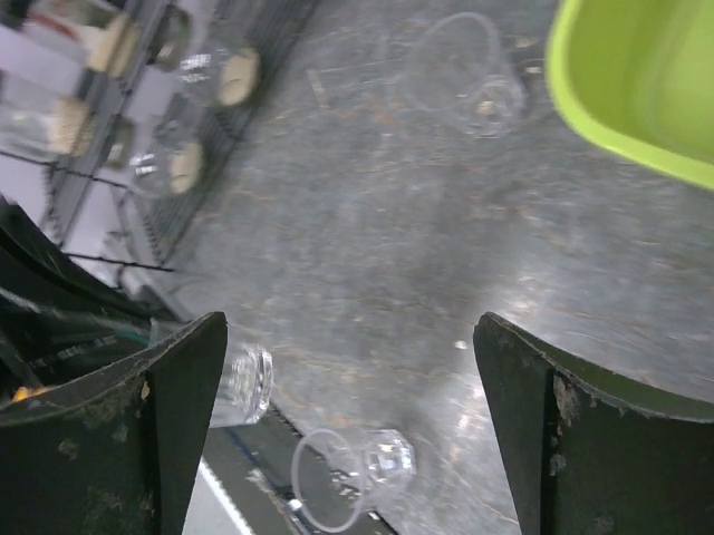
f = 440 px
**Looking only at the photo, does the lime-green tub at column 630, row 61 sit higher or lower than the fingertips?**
higher

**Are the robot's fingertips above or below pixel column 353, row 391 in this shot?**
above

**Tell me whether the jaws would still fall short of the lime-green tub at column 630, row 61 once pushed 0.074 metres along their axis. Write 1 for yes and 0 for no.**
1

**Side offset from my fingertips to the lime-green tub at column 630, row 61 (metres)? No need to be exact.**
right by 0.16

